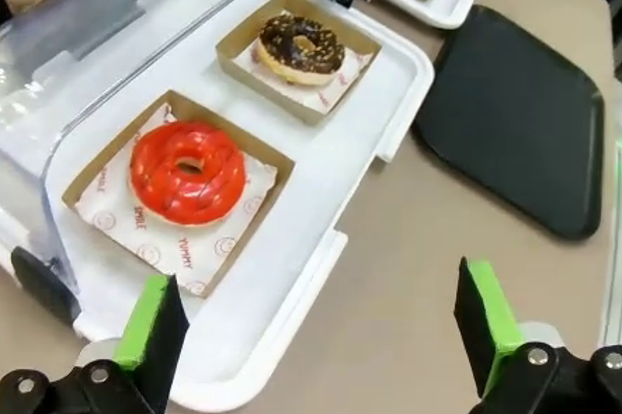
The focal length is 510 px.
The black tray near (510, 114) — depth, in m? Roughly 0.597 m
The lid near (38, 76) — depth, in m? Roughly 0.241 m
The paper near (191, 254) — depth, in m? Roughly 0.379 m
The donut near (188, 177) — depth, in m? Roughly 0.382 m
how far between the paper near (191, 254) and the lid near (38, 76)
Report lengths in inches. Roughly 7.5 in
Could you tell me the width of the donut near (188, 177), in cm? Roughly 9.1 cm
